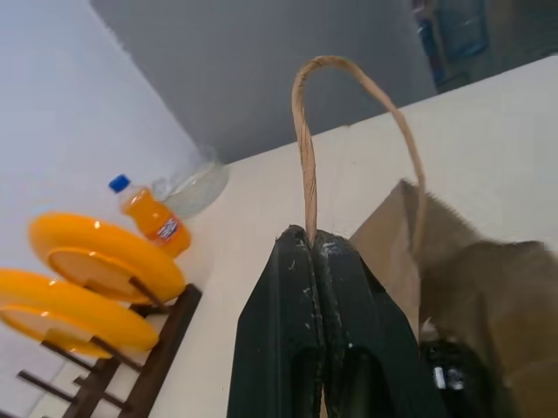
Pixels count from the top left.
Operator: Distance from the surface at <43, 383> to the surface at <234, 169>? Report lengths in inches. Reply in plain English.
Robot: As the crow flies, the surface at <234, 169> to the surface at <43, 383> is 18.2 in.
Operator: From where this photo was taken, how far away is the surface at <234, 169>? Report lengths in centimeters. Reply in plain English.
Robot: The depth of the surface at <234, 169> is 70.3 cm.
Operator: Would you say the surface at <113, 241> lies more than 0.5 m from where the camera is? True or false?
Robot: False.
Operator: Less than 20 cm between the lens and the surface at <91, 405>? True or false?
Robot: False.
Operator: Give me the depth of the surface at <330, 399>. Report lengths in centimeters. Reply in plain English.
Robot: Along the camera's viewing axis, the surface at <330, 399> is 6.3 cm out.
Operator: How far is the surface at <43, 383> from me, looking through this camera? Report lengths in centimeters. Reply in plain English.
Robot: The depth of the surface at <43, 383> is 37.7 cm.
